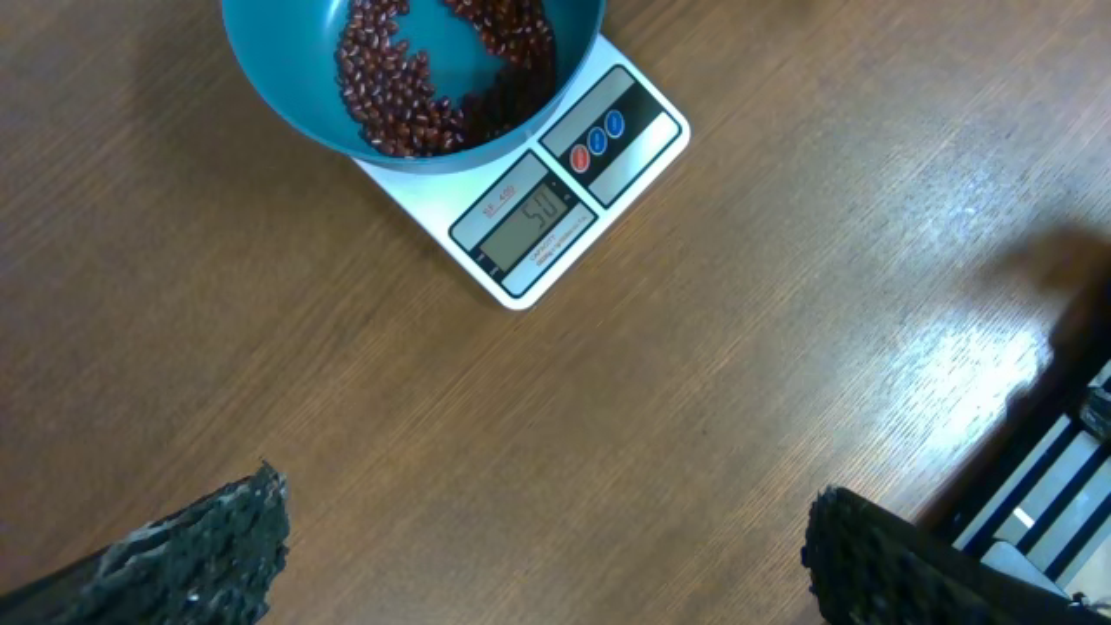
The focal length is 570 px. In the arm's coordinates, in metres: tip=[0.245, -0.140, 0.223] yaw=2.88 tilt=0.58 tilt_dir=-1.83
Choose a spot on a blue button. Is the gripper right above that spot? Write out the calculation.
Blue button: at (615, 120)
Spot straight below the gripper: (554, 422)
Error right in the image ≈ 0.034 m
Error up in the image ≈ 0.173 m
Image right, in the arm's axes = (cos(yaw), sin(yaw)) = (cos(2.88), sin(2.88)) = (-0.966, 0.259)
Image up, in the arm's axes = (-sin(yaw), cos(yaw)) = (-0.259, -0.966)
Move = error right · image right + error up · image up = 0.034 · (-0.966, 0.259) + 0.173 · (-0.259, -0.966) = (-0.078, -0.158) m
New position = tip + move = (0.245, -0.140) + (-0.078, -0.158) = (0.167, -0.298) m
Length of the move = √((-0.078)² + (-0.158)²) = 0.176 m
Lined up (within 0.02 m)? 0.176 ≥ 0.02, so no
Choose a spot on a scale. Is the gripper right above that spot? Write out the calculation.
Scale: at (514, 214)
Spot straight below the gripper: (554, 422)
Error right in the image ≈ -0.023 m
Error up in the image ≈ 0.117 m
Image right, in the arm's axes = (cos(yaw), sin(yaw)) = (cos(2.88), sin(2.88)) = (-0.966, 0.259)
Image up, in the arm's axes = (-sin(yaw), cos(yaw)) = (-0.259, -0.966)
Move = error right · image right + error up · image up = -0.023 · (-0.966, 0.259) + 0.117 · (-0.259, -0.966) = (-0.008, -0.119) m
New position = tip + move = (0.245, -0.140) + (-0.008, -0.119) = (0.237, -0.259) m
Length of the move = √((-0.008)² + (-0.119)²) = 0.119 m
Lined up (within 0.02 m)? 0.119 ≥ 0.02, so no
